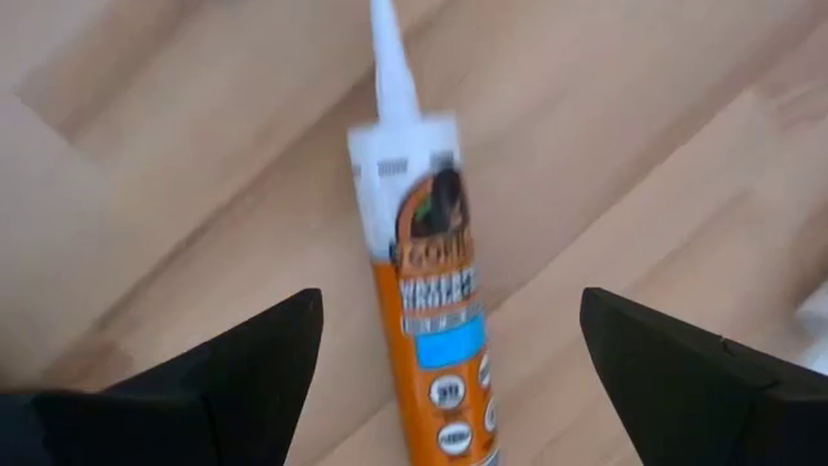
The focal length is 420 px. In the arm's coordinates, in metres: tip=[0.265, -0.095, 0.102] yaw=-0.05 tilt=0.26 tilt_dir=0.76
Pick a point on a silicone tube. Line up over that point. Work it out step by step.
Silicone tube: at (412, 199)
Spot straight below the gripper: (414, 259)
Offset right in the picture ≈ 0.000 m
Offset up in the picture ≈ 0.024 m
Picture right, in the arm's axes = (cos(yaw), sin(yaw)) = (cos(-0.05), sin(-0.05)) = (0.999, -0.050)
Picture up, in the arm's axes = (-sin(yaw), cos(yaw)) = (0.050, 0.999)
Move = offset right * picture right + offset up * picture up = 0.000 * (0.999, -0.050) + 0.024 * (0.050, 0.999) = (0.001, 0.024) m
New position = tip + move = (0.265, -0.095) + (0.001, 0.024) = (0.266, -0.071) m
Length of the move = sqrt(0.001^2 + 0.024^2) = 0.024 m
Lined up before the move (within 0.02 m)? 0.024 >= 0.02, so no
